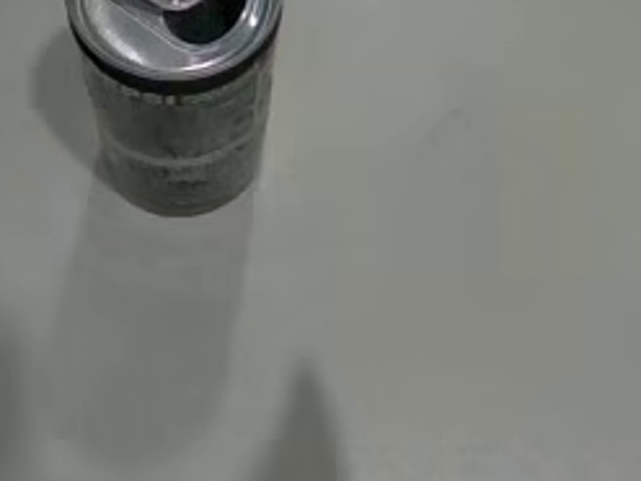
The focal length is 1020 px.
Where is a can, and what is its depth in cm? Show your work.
Position in the image: (177, 24)
Edges: (86, 73), (277, 28)
Size in the image = √((277 − 86)² + (73 − 28)²) = 196 px
Real size ≈ 4.6 cm
Distance from the camera = focal length × real size ÷ size in the image = 1020 × 4.6 ÷ 196 = 23.9 cm
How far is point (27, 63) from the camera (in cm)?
33.5
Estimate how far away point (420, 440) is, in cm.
29.9
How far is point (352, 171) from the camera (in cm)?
33.1
